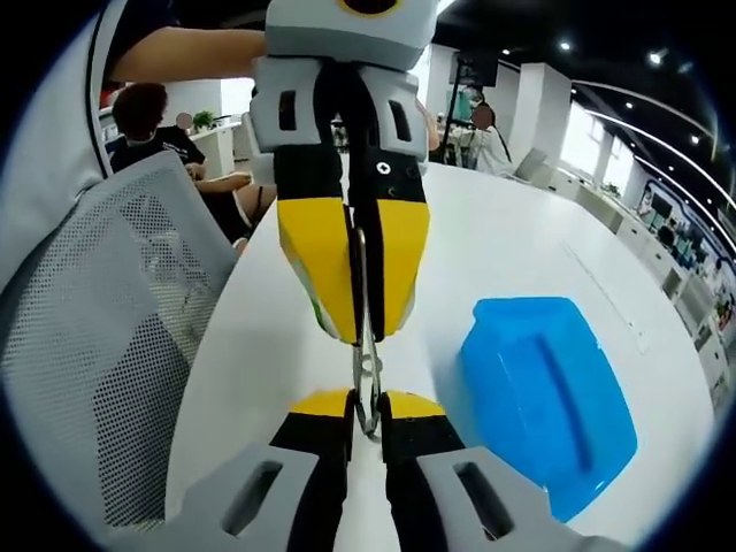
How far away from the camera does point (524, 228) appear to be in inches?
16.24

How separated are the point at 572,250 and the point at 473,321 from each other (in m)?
0.378

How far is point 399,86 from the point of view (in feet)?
0.296

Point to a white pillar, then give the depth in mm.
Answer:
[541, 108], 2403 mm

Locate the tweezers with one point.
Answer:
[365,373]

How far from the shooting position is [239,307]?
20.2 centimetres

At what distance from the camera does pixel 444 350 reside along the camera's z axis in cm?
19.2

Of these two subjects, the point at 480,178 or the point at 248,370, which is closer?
the point at 248,370

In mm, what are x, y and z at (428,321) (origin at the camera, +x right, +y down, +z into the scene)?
(53, 37, 215)

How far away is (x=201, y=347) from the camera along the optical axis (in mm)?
163

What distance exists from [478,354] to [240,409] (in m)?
0.172

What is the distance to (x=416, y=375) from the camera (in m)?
0.172

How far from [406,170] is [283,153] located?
0.045 meters

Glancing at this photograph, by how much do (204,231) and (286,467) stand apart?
259mm

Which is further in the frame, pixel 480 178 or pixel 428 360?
pixel 480 178

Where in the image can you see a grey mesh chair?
(104, 311)

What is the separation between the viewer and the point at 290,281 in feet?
0.776

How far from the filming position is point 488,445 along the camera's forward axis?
0.405 feet

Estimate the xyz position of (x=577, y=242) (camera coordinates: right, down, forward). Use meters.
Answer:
(0.500, -0.094, 0.421)

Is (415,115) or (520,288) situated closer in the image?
(415,115)
